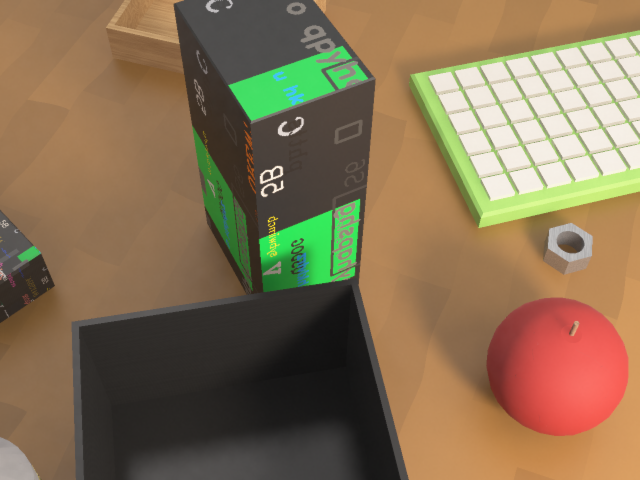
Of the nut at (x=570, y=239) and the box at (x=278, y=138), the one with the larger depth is the nut.
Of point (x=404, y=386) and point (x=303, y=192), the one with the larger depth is point (x=404, y=386).
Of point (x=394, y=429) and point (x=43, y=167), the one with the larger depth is point (x=43, y=167).
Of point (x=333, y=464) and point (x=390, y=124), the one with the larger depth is point (x=390, y=124).
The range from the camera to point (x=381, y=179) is five hundred sixty-seven millimetres.
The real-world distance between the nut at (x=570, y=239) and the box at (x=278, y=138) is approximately two hundred thirty-three millimetres.
